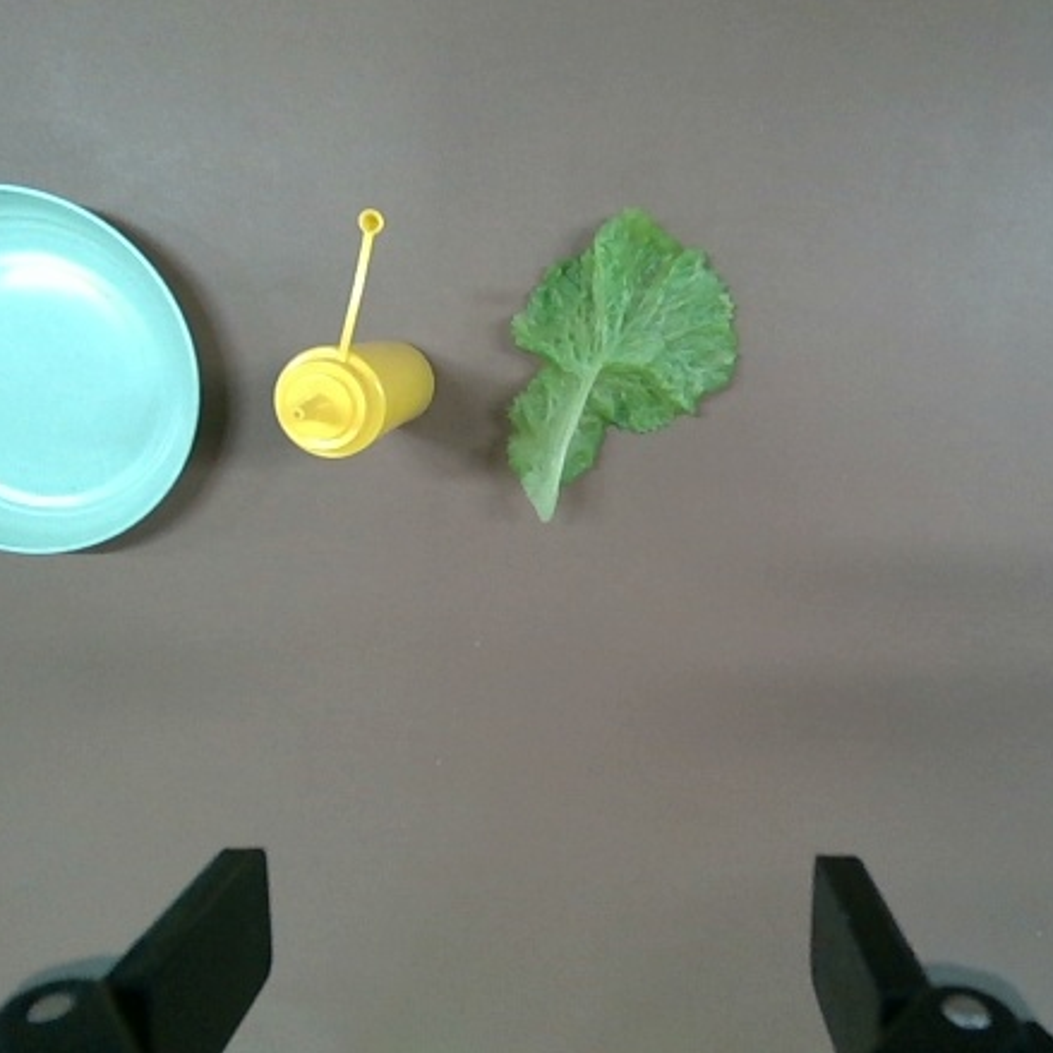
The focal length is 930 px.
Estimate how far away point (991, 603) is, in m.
0.576
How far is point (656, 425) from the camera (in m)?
0.543
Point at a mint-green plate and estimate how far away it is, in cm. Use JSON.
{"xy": [17, 365], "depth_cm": 52.1}
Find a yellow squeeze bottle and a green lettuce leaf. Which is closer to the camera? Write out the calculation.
Yellow squeeze bottle: pixel (349, 396), depth ≈ 38.6 cm
Green lettuce leaf: pixel (617, 344), depth ≈ 51.2 cm
Comparison: 38.6 < 51.2
Answer: yellow squeeze bottle
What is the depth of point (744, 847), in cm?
60.9
